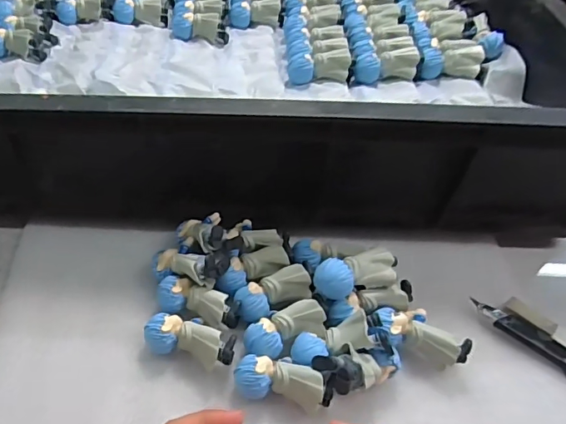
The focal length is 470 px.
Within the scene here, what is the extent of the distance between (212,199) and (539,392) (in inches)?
11.12

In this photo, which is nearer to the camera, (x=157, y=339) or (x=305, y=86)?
(x=157, y=339)

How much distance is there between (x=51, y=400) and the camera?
0.940ft

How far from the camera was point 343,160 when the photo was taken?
42.8cm

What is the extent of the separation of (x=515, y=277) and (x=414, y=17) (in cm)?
29.1

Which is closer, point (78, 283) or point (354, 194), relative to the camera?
point (78, 283)

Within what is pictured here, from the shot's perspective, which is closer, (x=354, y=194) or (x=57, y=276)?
(x=57, y=276)

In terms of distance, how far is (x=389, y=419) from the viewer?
1.051ft

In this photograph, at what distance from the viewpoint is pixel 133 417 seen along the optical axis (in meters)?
0.29

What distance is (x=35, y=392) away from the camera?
288 mm

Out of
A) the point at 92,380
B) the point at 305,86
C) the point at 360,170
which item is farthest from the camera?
the point at 305,86

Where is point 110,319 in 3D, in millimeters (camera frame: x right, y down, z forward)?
(-131, 82, 334)

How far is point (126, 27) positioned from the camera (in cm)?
51.6

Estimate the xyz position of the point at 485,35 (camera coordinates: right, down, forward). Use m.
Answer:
(0.194, -0.174, 0.524)

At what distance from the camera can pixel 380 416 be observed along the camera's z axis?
0.32 m

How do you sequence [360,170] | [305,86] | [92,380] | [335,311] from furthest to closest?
[305,86] > [360,170] > [335,311] > [92,380]

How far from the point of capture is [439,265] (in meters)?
0.41

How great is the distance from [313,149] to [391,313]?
0.522 ft

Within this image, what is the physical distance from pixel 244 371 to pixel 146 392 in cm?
7.1

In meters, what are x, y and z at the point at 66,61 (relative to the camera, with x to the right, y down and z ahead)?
(-0.220, -0.152, 0.449)

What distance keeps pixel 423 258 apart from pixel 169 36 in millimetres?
348

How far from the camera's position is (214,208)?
1.418 ft

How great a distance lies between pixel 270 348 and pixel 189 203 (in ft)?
0.55
